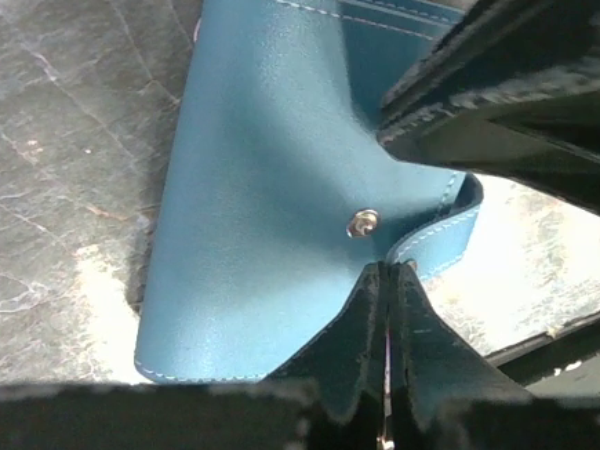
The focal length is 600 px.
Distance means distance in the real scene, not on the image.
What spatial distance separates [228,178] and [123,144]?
0.026 metres

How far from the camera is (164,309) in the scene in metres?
0.151

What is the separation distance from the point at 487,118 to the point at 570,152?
0.015 meters

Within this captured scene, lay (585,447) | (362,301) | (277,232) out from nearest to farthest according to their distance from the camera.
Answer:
(585,447) < (362,301) < (277,232)

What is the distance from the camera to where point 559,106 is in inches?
3.41

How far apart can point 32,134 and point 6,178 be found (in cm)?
1.2

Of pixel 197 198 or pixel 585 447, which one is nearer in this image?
pixel 585 447

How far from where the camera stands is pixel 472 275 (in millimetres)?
206

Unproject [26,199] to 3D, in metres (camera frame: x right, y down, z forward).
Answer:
(-0.058, -0.006, 0.141)

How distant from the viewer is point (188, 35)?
5.04 inches

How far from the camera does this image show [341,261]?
0.480 feet

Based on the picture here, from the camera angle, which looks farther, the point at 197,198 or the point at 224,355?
the point at 224,355

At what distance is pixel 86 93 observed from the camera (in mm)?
130

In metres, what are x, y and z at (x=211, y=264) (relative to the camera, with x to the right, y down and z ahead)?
(-0.019, 0.009, 0.141)

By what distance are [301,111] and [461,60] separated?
0.041 meters

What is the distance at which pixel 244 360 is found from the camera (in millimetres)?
159

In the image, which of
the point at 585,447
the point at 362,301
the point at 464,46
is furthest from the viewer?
the point at 362,301

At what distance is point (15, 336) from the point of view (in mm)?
163

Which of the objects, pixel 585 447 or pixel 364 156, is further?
pixel 364 156

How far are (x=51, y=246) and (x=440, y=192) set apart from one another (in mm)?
92

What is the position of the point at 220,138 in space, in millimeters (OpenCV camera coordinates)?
(-16, -18, 126)

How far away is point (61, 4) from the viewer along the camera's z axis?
4.66 inches

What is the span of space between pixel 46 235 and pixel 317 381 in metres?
0.092
